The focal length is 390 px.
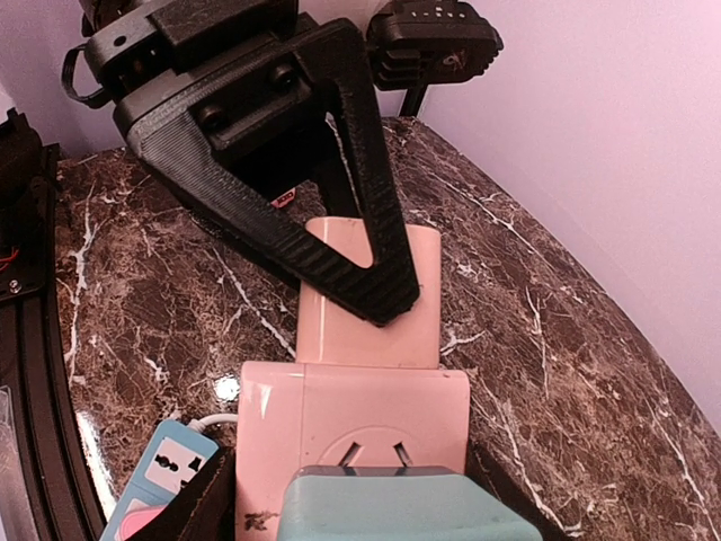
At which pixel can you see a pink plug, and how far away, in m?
[366, 346], 0.102 m

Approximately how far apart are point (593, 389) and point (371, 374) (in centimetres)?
43.5

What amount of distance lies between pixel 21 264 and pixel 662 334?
0.89m

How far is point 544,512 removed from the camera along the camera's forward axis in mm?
280

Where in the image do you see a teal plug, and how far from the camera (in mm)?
(406, 507), 60 mm

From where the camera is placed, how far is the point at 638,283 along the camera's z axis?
510mm

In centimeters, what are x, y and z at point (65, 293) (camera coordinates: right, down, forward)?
(-28.6, 2.2, 31.5)

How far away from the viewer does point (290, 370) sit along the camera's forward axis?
90mm

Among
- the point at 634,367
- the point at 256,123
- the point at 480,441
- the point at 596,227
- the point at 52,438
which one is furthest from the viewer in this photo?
the point at 596,227

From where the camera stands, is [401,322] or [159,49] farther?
[401,322]

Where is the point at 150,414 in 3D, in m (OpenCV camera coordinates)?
(-0.162, 0.115, 0.269)

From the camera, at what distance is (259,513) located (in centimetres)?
7.8

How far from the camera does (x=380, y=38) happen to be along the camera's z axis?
127 mm

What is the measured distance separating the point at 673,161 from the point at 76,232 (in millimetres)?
809

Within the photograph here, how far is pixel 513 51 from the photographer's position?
1.939 ft

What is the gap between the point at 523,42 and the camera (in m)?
0.57

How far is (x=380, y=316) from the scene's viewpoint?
102 millimetres

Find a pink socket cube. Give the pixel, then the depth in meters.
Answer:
[355, 434], 0.087 meters

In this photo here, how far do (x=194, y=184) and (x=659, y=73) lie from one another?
0.65 metres

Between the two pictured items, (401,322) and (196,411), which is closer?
(401,322)
